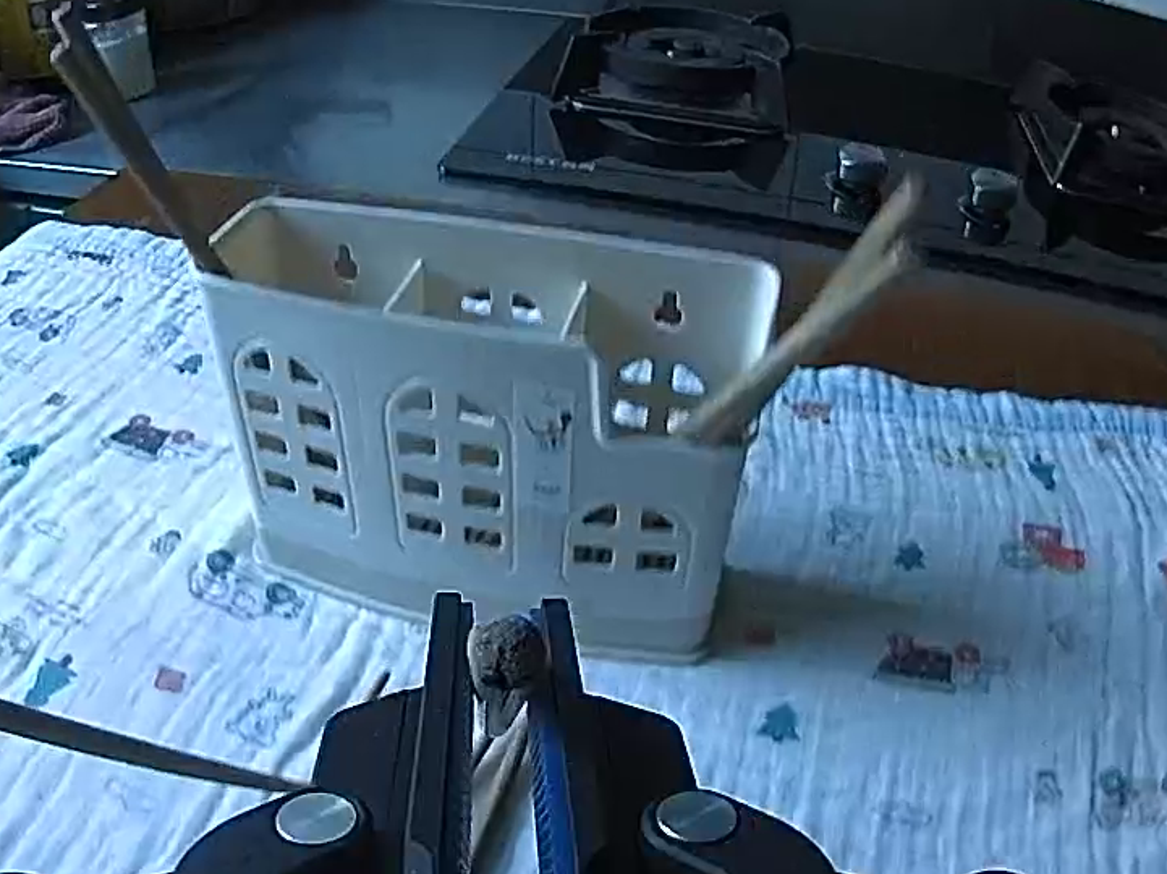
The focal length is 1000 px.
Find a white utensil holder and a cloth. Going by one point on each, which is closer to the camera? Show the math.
White utensil holder: pixel (457, 405), depth: about 32.1 cm
Cloth: pixel (996, 632), depth: about 37.4 cm
Compare the depths: 32.1 < 37.4
Closer to the camera: white utensil holder
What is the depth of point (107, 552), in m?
0.421
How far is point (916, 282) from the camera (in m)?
0.643
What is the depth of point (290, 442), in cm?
36.4
